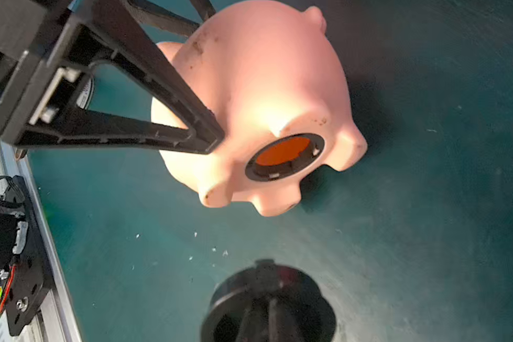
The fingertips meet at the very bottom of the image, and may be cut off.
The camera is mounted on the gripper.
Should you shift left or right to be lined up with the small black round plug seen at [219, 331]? Left
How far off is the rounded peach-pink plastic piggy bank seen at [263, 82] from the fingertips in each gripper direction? Right by 0.002 m, up by 0.029 m and forward by 0.095 m
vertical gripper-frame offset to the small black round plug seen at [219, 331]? Down by 0.004 m
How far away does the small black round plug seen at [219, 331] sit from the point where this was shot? 0.097 m
